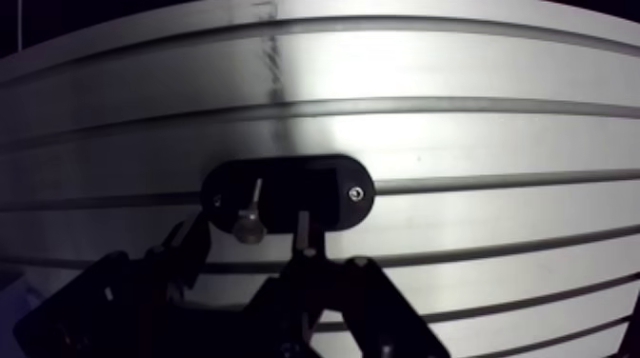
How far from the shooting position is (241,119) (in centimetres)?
21.5

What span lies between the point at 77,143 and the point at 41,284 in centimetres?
14.2

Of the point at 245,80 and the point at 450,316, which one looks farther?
the point at 450,316

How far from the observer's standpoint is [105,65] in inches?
8.00

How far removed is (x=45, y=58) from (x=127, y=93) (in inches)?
3.30

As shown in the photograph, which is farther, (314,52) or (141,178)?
(141,178)

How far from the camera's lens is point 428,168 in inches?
8.52

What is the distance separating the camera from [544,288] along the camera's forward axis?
23.8 centimetres

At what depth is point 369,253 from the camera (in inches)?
9.09

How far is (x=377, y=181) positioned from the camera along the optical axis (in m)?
0.223

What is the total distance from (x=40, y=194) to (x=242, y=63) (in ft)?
0.628

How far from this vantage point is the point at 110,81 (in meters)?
0.206

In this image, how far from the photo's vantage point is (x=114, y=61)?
204 millimetres

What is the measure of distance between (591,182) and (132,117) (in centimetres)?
32.9

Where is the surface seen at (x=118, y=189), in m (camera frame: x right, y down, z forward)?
(-0.135, 0.001, 0.224)

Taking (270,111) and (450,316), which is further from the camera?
(450,316)

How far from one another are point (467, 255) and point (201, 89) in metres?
0.206

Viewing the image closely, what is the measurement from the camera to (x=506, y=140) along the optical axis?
0.211 metres

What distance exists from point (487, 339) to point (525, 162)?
0.466 feet

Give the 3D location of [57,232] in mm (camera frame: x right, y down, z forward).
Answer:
(-205, 35, 234)

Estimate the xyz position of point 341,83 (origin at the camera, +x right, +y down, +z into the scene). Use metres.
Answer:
(0.014, -0.061, 0.205)
